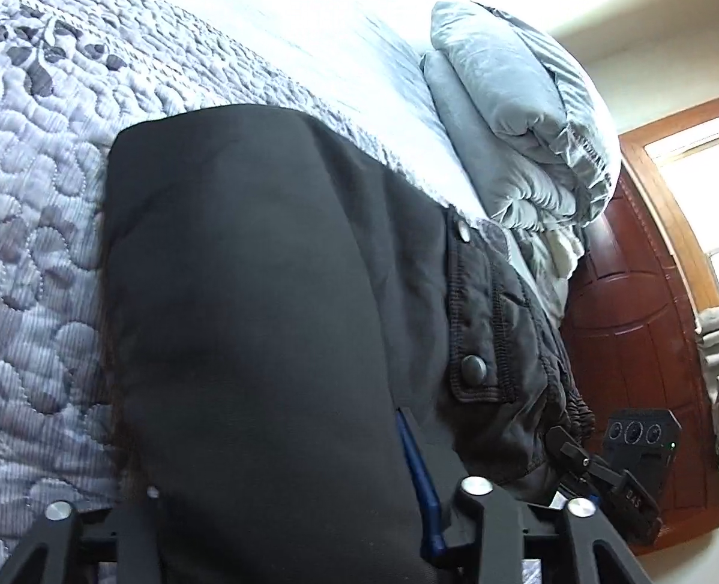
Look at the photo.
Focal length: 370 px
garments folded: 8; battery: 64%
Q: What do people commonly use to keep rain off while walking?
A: An umbrella
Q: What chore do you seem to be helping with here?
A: Folding clothes
Q: Ranking the black pants at (260, 346) and the folded grey duvet at (518, 125) by distance from the camera, which comes out farther? Answer in a sentence.
A: That's the folded grey duvet.
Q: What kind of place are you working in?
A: It looks like a bedroom with a window.
Q: Who's closer to the camera, the surface at (77, 242) or the surface at (508, 98)? Answer in a sentence.
A: The nearer one is the surface at (77, 242).
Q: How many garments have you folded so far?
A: I have folded 8 garments so far.
Q: Which of the surface at (149, 235) or the surface at (491, 458) is the shorter distance from the camera? Tell me briefly.
A: The surface at (149, 235), by the look of it.
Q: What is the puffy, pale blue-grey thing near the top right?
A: A folded duvet
